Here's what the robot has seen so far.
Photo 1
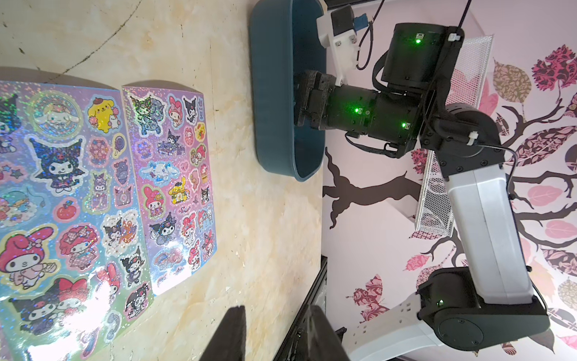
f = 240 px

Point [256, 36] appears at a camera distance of 11.7 inches.
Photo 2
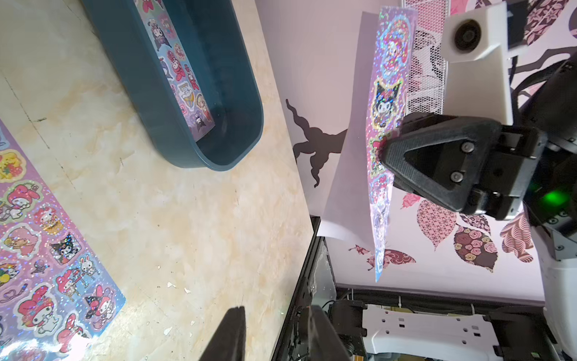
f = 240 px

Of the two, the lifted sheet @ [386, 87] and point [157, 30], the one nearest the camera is the lifted sheet @ [386, 87].
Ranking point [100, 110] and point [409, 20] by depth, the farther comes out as point [100, 110].
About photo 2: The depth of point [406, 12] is 5.6 inches.
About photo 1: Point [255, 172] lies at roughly 14.2 inches from the camera.
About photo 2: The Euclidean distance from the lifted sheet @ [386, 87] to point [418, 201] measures 24.1 inches.
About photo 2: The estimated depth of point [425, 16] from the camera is 20.2 inches.
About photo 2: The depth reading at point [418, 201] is 27.0 inches.
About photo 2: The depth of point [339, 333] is 17.8 inches.
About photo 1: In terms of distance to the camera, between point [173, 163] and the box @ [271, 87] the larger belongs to the box @ [271, 87].
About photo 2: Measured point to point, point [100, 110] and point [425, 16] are 23.4 inches apart.
